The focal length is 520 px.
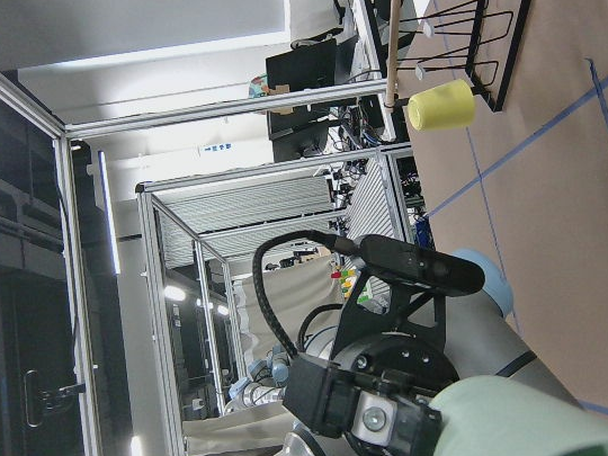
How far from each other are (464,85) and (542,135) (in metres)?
0.14

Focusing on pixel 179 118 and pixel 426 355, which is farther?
pixel 179 118

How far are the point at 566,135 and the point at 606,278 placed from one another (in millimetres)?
194

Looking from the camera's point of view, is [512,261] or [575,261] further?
[512,261]

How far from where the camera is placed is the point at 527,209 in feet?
2.71

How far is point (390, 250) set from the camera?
1.130 ft

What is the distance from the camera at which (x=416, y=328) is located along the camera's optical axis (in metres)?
0.35

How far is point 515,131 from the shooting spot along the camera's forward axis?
81.9 cm

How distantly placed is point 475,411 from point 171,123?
134.6cm

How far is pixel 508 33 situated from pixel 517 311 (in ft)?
1.60

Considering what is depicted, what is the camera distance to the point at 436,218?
1327 mm

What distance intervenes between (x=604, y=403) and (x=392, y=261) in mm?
566

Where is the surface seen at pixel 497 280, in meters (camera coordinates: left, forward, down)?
(-0.170, 0.454, 0.047)

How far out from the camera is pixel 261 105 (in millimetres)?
1406

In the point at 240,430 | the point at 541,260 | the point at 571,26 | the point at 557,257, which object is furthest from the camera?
the point at 240,430

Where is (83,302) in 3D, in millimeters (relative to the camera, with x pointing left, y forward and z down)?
(542, 1316, 183)

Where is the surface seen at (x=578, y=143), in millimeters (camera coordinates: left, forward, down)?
(-355, 656, -109)

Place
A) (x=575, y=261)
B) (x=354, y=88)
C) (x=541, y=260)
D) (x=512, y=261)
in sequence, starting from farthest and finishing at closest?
(x=354, y=88) > (x=512, y=261) > (x=541, y=260) > (x=575, y=261)

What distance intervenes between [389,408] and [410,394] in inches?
1.04

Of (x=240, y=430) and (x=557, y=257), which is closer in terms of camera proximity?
(x=557, y=257)

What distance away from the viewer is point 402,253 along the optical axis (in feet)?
1.13

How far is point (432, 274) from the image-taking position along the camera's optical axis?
0.34 meters

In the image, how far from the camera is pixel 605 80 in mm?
581
